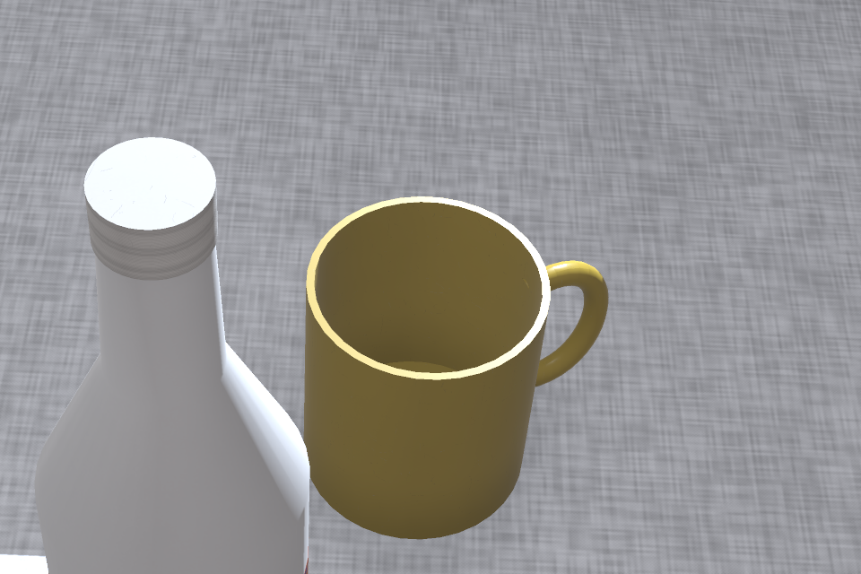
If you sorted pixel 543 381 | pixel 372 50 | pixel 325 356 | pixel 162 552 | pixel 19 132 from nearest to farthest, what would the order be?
pixel 162 552 < pixel 325 356 < pixel 543 381 < pixel 19 132 < pixel 372 50

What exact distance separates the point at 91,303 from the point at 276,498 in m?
0.322

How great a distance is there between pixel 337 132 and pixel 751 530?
0.284 metres

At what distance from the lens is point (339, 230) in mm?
670

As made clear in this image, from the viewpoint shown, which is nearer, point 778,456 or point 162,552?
point 162,552

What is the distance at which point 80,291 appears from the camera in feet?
2.544

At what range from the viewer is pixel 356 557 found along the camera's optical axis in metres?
0.693

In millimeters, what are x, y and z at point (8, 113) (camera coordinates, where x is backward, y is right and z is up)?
(-848, -204, 84)

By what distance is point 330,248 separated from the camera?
67.0cm

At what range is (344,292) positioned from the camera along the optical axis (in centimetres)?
70.2

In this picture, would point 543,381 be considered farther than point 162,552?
Yes

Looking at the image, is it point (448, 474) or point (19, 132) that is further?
point (19, 132)

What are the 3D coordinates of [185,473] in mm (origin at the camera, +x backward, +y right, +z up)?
(-449, -63, -48)

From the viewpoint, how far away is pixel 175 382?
43.4cm

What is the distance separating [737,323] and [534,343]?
0.174 metres

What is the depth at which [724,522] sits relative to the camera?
0.715m

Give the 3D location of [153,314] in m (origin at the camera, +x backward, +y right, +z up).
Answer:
(-0.415, -0.065, -0.006)

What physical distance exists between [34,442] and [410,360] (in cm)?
16.1

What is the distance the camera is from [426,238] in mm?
698

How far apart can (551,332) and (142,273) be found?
393 mm

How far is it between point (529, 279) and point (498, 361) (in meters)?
0.055

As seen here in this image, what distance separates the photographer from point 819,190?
2.781 feet

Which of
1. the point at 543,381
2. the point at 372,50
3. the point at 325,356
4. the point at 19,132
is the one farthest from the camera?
the point at 372,50
